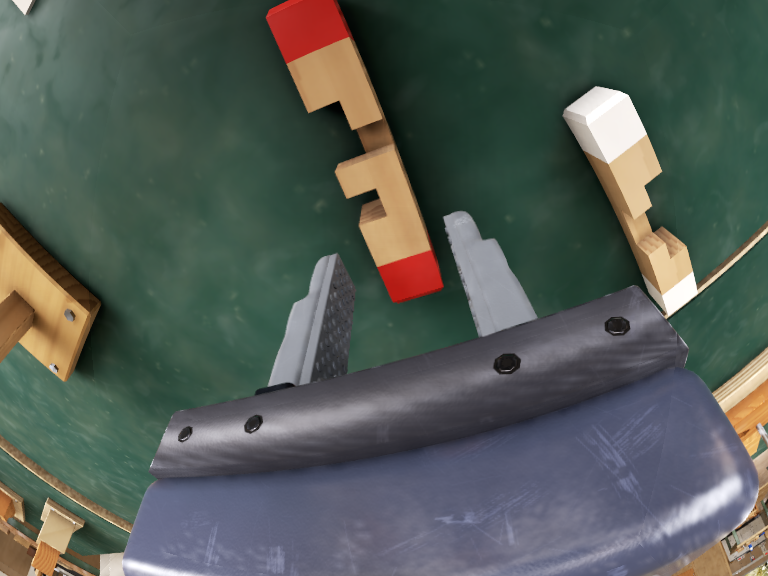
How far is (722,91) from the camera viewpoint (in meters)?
0.131

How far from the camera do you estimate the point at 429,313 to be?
0.713ft

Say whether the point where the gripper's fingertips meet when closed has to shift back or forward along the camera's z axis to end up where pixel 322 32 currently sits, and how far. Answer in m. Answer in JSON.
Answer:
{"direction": "back", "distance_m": 0.041}

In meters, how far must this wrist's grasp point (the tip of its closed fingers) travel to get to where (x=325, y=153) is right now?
0.060

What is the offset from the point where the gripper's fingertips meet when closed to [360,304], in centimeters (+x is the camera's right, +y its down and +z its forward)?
(-1.9, 2.3, 5.8)

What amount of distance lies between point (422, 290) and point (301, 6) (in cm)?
13.4

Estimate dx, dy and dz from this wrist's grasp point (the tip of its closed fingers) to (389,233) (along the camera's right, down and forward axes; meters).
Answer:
(-0.003, -0.010, 0.006)

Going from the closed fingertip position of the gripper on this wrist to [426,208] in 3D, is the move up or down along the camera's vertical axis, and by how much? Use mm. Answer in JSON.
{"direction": "up", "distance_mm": 25}

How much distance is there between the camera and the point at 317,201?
7.07 inches

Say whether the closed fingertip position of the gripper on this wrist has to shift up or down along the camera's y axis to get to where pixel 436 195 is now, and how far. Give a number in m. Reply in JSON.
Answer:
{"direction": "up", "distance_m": 0.031}

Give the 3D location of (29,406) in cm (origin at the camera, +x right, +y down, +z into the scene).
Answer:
(-45.5, 15.2, 31.1)

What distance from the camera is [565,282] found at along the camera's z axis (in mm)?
205

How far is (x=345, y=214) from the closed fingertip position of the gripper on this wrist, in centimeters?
4.4

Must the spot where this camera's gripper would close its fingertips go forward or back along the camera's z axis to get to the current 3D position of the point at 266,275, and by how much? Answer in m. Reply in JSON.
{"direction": "forward", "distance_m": 0.048}

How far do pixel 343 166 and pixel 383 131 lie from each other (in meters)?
0.023

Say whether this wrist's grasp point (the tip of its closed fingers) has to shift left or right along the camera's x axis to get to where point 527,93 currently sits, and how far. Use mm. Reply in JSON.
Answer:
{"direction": "right", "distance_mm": 60}

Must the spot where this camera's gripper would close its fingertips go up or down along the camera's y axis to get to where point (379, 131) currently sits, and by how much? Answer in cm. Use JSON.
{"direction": "up", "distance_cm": 5.2}

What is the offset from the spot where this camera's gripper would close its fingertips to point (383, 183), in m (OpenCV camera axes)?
(-0.006, -0.028, -0.007)

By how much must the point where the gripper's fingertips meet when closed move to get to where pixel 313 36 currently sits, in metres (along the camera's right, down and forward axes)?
(-0.032, -0.079, -0.040)
